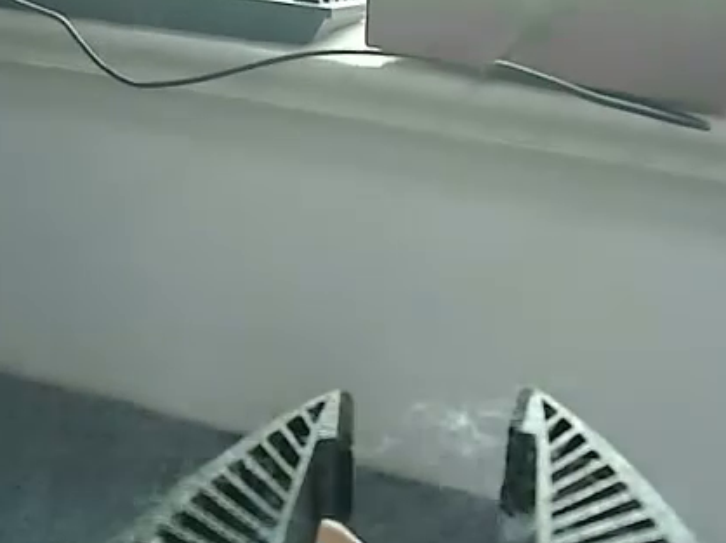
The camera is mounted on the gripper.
What distance separates pixel (386,439) from the camera?
Answer:
About 20.3in
From this vantage point, how far off is pixel (641,387)?
Answer:
About 17.1in
Could you estimate how far pixel (450,207) is from the camera?
Answer:
About 16.8in
From where the camera sits, does pixel (577,471) lie nearer than pixel (11,115)? Write 1 for yes and 0 for no.
Answer:
1
I'd like the distance from the camera to pixel (476,476).
Answer:
About 19.7in
camera to pixel (21,40) distance pls
Answer:
About 17.8in
How far is pixel (641,387) located from pixel (21,40)?
Answer:
About 15.8in
